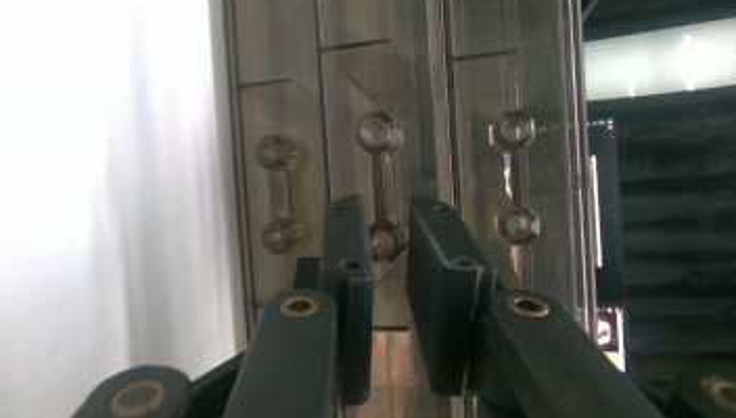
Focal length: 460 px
In this image, the depth of pixel (105,176) is roughly 0.094 meters.
Along the optical axis, pixel (665,287) is offset behind pixel (306,243) by 1.609 meters.
Comparing pixel (419,70) with pixel (24,239), the object at greater depth is pixel (419,70).
Measured from the camera, pixel (703,47) is 1.730 meters away.
Measured from the camera, pixel (63,107) is 0.084 meters away.
